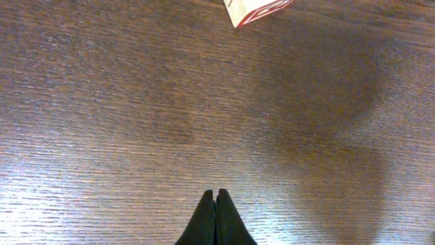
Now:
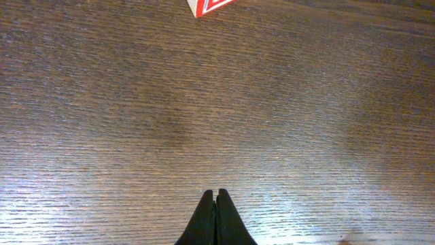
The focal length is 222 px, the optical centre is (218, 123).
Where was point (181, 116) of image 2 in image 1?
[214, 122]
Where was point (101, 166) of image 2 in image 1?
[134, 169]
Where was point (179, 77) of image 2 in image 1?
[214, 85]
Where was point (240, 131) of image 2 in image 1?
[269, 139]
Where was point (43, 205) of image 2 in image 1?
[76, 205]
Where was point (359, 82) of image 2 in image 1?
[386, 95]
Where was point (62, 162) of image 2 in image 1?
[97, 164]
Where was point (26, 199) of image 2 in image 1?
[60, 199]
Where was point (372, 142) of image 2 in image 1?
[394, 154]
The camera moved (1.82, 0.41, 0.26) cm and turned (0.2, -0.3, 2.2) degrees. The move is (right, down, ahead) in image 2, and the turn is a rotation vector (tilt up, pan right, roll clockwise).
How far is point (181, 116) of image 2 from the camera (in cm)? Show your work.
Match in image 1: (214, 122)
Lens distortion: small
With the camera's turn undone = (214, 122) rotated by (-0.2, 0.3, -2.2) degrees = (215, 123)
Disparity in x = 215 - 181 = 34 px
Pixels from centre = 215 - 218 = -3 px
Depth = (focal length * move right - pixels from centre * move ahead) / disparity = (222 * 1.82 - (-3) * 0.26) / 34 = (404.04 - (-0.78)) / 34 = 404.82 / 34 = 11.9 cm
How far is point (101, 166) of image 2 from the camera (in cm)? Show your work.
Match in image 1: (134, 169)
Lens distortion: small
With the camera's turn undone = (134, 169) rotated by (-0.2, 0.3, -2.2) degrees = (137, 173)
Disparity in x = 137 - 101 = 36 px
Pixels from centre = 137 - 218 = -81 px
Depth = (focal length * move right - pixels from centre * move ahead) / disparity = (222 * 1.82 - (-81) * 0.26) / 36 = (404.04 - (-21.06)) / 36 = 425.1 / 36 = 11.8 cm
